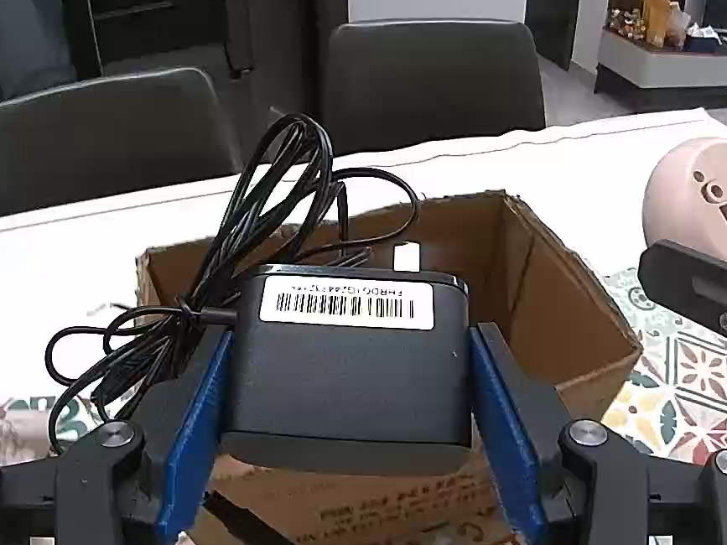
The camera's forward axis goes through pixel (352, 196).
(1) How many meters is the white barcode label from the camera along each axis? The axes are x right, y down, z forward; give signed x, y, z.
Solution: 0.000, 0.021, 0.107
(2) How is the black power adapter positioned relative to the camera? Give its x, y, z in meters, where the axes are x right, y down, z forward.
Solution: 0.001, 0.031, 0.100
